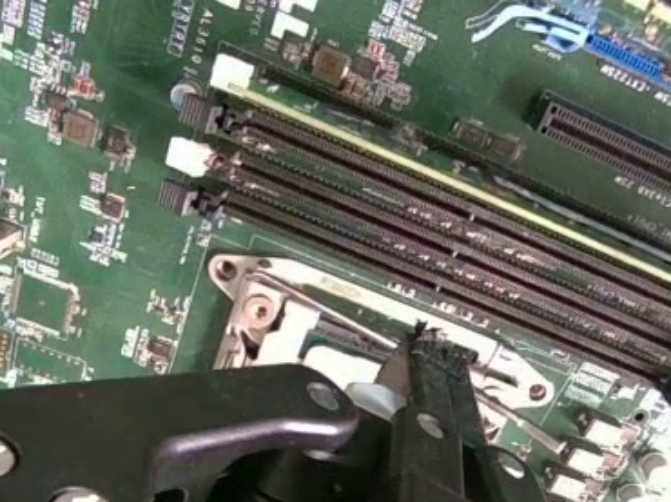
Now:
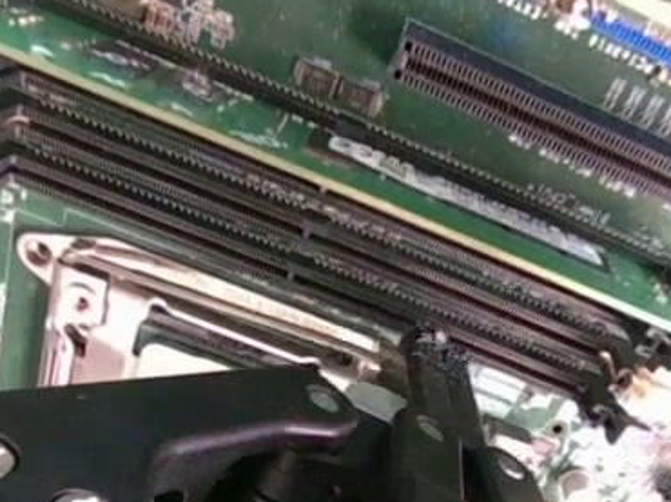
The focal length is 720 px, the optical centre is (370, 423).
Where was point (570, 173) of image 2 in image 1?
[660, 206]
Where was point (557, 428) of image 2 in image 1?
[639, 416]
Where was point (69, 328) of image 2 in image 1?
[243, 334]
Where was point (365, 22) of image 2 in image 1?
[512, 92]
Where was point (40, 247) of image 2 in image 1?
[226, 266]
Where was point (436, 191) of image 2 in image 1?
[572, 216]
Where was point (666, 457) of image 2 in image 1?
out of view
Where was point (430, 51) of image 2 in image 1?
[569, 113]
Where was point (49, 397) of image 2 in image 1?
on the gripper
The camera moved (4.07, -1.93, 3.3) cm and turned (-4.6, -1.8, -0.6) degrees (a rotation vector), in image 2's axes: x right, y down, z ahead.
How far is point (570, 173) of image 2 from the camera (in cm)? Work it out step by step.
Match in image 1: (660, 206)
Lens distortion: small
With the camera's turn undone = (660, 206) rotated by (4.6, 1.8, 0.6) degrees = (698, 141)
Parallax in x = 698 - 570 = 128 px
Pixels from centre = 698 - 370 = 328 px
Depth = (focal length * move right - pixels from centre * move ahead) / parallax = (720 * 4.07 - 328 * 3.3) / 128 = (2930.4 - 1082.4) / 128 = 1848 / 128 = 14.4 cm
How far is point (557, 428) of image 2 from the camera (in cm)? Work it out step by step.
Match in image 1: (639, 416)
Lens distortion: small
With the camera's turn undone = (639, 416) rotated by (4.6, 1.8, 0.6) degrees = (667, 361)
Parallax in x = 667 - 557 = 110 px
Pixels from centre = 667 - 370 = 297 px
Depth = (focal length * move right - pixels from centre * move ahead) / parallax = (720 * 4.07 - 297 * 3.3) / 110 = (2930.4 - 980.1) / 110 = 1950.3 / 110 = 17.7 cm
